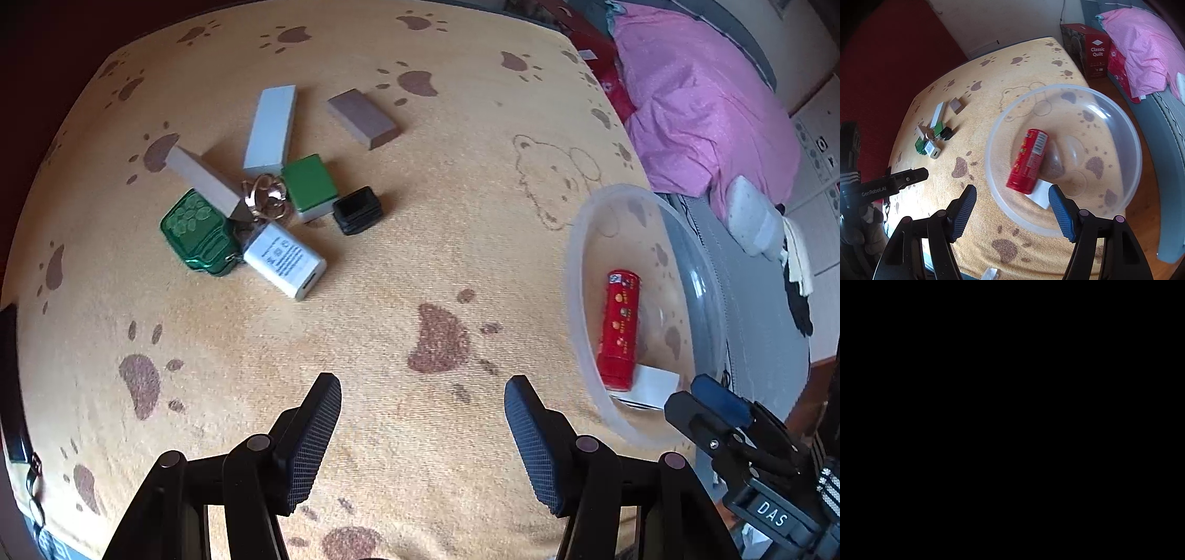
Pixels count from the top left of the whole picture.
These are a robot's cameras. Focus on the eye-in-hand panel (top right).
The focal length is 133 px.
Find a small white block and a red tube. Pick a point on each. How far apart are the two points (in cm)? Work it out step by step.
Small white block: at (1041, 194), depth: about 15.4 cm
Red tube: at (1029, 160), depth: about 17.1 cm
Offset across the image: about 4.3 cm
Depth offset = 17.1 - 15.4 = 1.7 cm
Total distance = sqrt(offset across the image^2 + depth offset^2) = sqrt(4.3^2 + 1.7^2) = 4.6 cm
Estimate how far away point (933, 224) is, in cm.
6.0
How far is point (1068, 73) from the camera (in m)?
0.247
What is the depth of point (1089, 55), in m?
0.816
